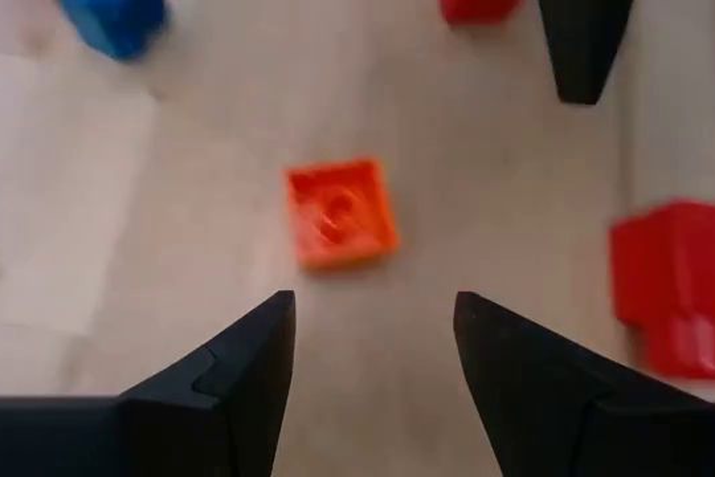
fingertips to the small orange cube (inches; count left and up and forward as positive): [+0.4, +0.6, +1.5]
